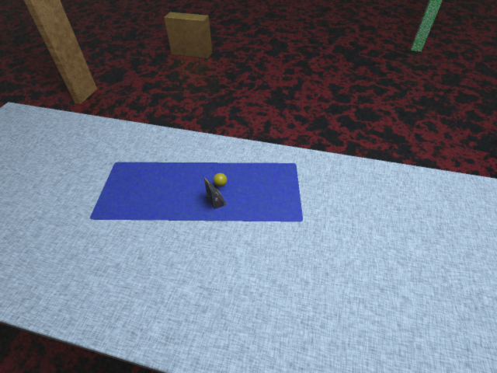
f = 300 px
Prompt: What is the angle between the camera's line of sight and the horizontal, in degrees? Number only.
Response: 48

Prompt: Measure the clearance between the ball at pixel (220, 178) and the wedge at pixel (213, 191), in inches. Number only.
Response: 0.4

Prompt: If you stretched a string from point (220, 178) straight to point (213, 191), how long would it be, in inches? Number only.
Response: 3.1

